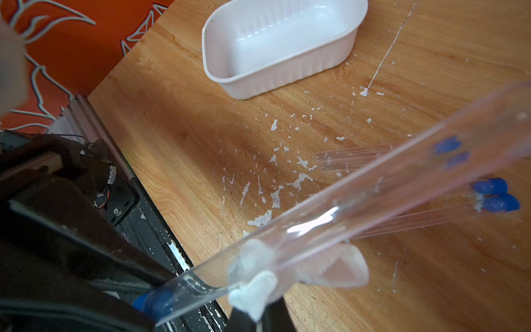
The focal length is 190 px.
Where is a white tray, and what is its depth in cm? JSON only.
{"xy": [271, 42], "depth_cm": 35.7}
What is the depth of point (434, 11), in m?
0.28
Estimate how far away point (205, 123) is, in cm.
35.1
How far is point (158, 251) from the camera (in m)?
0.30
